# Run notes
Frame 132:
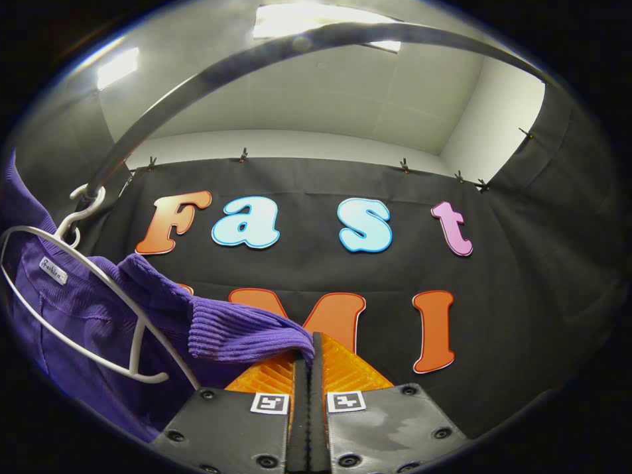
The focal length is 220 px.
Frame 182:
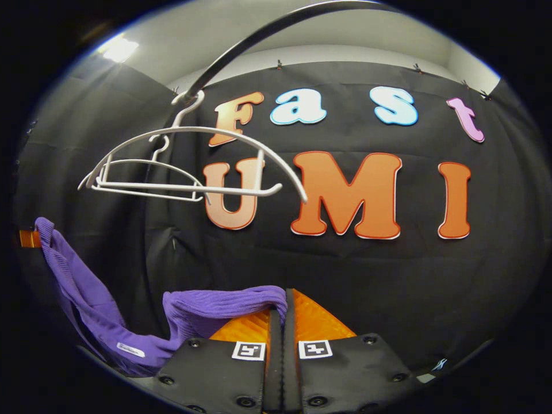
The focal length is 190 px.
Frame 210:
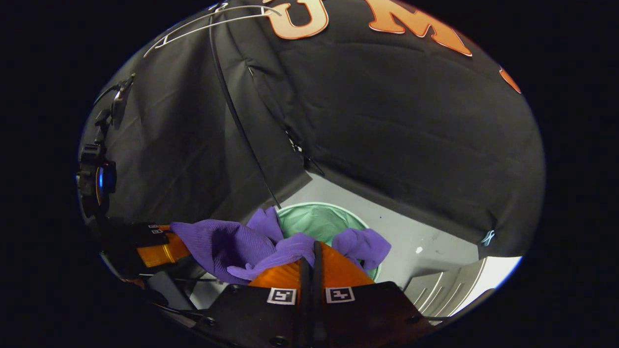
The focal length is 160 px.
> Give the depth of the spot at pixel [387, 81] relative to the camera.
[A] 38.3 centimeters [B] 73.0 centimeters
A
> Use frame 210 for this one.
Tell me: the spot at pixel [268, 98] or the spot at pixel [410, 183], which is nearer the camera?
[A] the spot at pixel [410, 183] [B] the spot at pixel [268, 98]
A
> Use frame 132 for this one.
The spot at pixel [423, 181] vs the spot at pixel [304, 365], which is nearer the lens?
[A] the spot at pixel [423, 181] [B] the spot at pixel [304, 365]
B
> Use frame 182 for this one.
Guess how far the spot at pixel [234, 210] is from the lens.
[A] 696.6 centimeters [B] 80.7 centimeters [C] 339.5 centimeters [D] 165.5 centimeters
B
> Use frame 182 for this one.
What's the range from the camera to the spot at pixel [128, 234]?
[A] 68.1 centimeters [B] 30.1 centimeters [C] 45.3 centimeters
A
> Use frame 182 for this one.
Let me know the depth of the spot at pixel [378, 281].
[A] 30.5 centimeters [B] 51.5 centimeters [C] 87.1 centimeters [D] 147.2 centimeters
B
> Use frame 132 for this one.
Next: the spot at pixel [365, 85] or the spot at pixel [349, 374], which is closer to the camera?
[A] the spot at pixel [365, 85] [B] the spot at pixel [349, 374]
B
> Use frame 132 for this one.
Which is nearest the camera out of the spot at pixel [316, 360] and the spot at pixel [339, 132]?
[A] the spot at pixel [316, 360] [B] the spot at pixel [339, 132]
A
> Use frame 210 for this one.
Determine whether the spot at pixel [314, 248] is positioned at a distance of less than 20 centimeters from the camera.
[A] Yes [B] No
A
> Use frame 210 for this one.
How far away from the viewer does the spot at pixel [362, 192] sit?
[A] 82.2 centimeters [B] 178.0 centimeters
A
